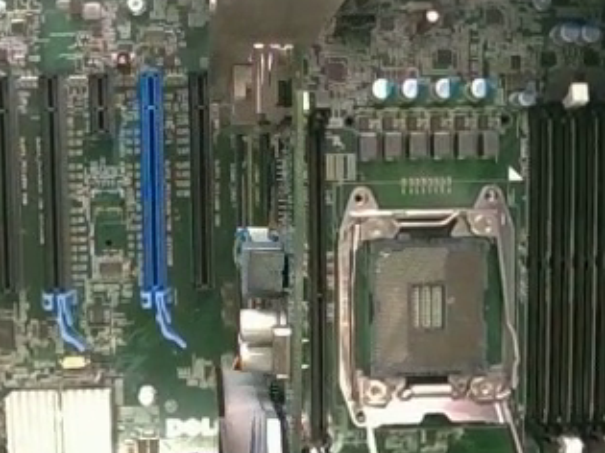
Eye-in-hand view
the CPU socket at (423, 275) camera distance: 12.7 in
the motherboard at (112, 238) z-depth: 12.6 in
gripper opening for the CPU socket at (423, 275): 3.0 in
